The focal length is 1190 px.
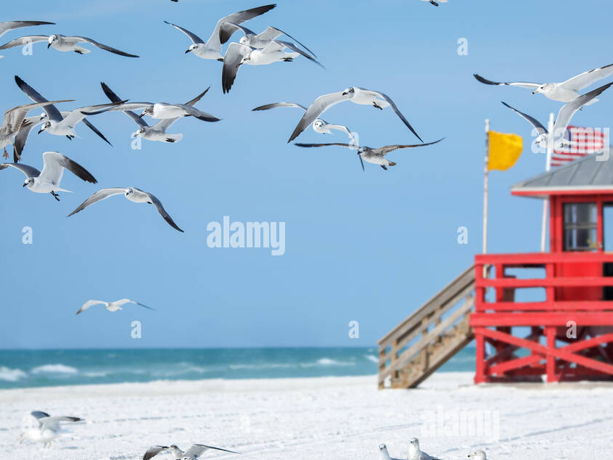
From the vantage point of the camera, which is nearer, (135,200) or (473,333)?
(135,200)

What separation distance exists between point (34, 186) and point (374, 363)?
62.7m

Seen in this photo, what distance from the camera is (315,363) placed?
236ft

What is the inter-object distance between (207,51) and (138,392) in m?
18.3

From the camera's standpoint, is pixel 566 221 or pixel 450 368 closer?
pixel 566 221

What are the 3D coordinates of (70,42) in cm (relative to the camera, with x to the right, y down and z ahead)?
(-220, -175, 1105)

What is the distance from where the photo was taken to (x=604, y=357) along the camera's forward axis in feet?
80.3

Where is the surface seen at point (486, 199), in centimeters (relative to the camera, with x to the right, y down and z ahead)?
(401, -68, 2679)

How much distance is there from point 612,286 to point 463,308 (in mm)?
3042

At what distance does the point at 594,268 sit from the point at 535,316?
4.82 feet

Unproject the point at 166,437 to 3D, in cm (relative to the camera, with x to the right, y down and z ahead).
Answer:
(-182, 269, 1530)

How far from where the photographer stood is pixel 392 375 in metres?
24.8

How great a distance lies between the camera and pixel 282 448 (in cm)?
1368

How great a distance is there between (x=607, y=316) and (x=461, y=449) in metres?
10.4

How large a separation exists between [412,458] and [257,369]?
5508 centimetres

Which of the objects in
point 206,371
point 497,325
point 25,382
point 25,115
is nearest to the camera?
point 25,115

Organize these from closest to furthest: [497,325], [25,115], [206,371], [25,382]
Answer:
[25,115] → [497,325] → [25,382] → [206,371]

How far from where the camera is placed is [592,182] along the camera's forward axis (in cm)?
2329

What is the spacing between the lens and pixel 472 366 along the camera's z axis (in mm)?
66842

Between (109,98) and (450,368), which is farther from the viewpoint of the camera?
(450,368)

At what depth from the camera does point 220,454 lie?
509 inches

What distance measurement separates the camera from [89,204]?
10.4 meters

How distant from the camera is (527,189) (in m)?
23.6
